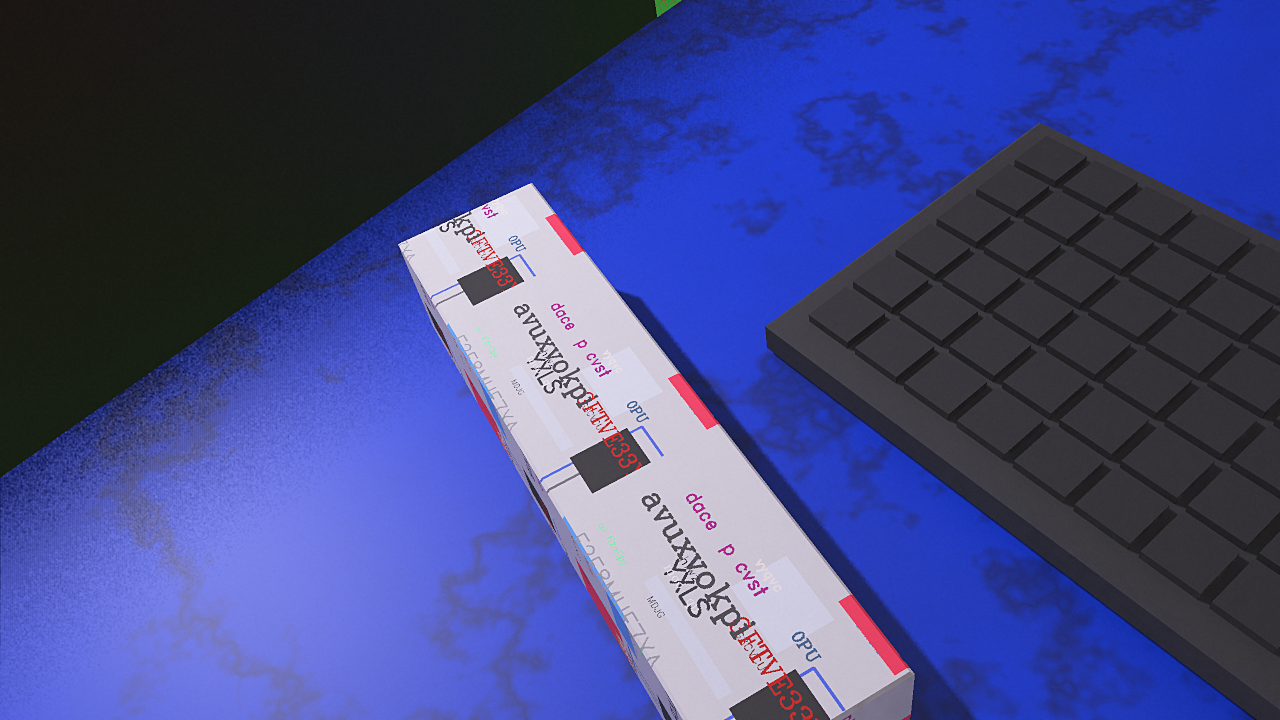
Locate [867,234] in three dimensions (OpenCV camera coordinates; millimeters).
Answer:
(77, -43, 381)

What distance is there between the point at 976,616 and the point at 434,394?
0.179m

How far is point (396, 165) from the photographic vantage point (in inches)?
34.04

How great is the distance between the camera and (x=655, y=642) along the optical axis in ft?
0.824

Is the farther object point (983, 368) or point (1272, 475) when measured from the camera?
point (983, 368)

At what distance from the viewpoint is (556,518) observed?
0.957 ft

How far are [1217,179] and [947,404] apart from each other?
0.145 meters

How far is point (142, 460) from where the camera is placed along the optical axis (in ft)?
1.189

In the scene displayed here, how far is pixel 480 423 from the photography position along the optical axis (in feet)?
1.155

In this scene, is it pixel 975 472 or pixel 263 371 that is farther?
pixel 263 371

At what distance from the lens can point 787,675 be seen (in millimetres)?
242

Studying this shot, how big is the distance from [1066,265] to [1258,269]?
5.3 cm

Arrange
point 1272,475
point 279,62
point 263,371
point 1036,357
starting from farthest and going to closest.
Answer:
point 279,62
point 263,371
point 1036,357
point 1272,475

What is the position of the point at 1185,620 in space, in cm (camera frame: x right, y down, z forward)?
(12.9, 6.1, 26.4)

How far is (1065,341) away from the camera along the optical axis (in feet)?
1.046

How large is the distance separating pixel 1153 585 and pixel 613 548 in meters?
0.131

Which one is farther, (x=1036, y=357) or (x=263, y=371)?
(x=263, y=371)

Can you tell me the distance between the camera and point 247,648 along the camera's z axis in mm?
312

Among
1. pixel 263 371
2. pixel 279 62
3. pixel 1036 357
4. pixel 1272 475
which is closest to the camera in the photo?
pixel 1272 475

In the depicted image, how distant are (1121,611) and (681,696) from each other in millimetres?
117

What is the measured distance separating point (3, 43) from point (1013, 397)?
585 millimetres

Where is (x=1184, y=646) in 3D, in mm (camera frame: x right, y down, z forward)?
(129, 68, 265)

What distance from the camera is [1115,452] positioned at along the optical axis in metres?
0.294
